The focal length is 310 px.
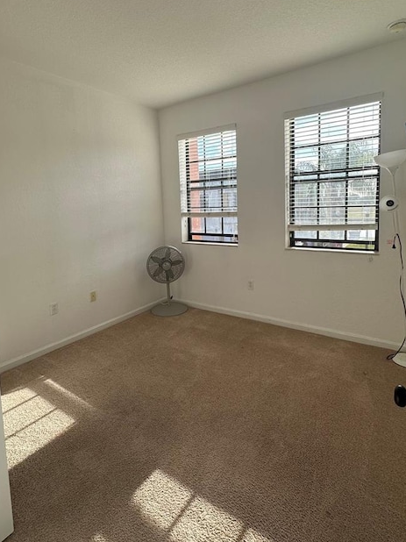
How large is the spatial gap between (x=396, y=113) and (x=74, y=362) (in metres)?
3.58

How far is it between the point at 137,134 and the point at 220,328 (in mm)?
2555

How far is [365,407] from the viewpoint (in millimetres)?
2269

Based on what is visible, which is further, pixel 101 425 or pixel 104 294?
pixel 104 294

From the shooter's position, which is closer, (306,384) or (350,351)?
(306,384)

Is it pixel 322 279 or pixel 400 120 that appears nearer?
pixel 400 120

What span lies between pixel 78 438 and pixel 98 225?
2.15 metres

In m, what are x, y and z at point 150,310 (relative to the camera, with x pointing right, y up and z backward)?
(-0.70, -0.49, -4.18)

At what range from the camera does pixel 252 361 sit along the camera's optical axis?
9.41 ft

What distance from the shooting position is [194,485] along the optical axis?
1706 mm

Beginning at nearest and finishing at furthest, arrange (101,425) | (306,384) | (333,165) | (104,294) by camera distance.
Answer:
(101,425) → (306,384) → (333,165) → (104,294)

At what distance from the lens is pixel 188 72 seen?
2833mm

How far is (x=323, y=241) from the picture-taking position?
3.24m

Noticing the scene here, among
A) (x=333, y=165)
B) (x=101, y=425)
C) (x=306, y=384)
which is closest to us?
(x=101, y=425)

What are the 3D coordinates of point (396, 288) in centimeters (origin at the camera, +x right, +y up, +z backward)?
(173, -14, -290)

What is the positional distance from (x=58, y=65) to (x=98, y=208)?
1.43m

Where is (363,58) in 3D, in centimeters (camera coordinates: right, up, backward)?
(142, 189, -262)

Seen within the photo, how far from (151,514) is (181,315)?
2.49m

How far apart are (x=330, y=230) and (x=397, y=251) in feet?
1.97

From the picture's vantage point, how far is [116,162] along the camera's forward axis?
11.6 ft

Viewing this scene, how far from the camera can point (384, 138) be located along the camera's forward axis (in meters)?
2.69

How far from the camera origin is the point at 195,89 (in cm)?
331

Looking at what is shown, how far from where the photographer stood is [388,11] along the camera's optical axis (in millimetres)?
2015
